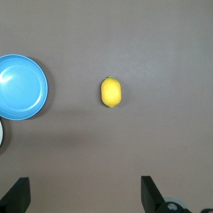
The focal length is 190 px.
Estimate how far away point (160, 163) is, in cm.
61.0
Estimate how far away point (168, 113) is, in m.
0.59
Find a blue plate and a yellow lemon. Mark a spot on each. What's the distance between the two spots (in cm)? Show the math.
Blue plate: at (15, 86), depth ≈ 57.8 cm
Yellow lemon: at (111, 92), depth ≈ 53.1 cm
Difference in the image plane ≈ 29.1 cm
Depth difference = 57.8 - 53.1 = 4.7 cm
Straight-line distance = √(difference in the image plane² + depth difference²) = √(29.1² + 4.7²) = 29.5 cm
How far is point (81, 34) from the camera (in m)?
0.57
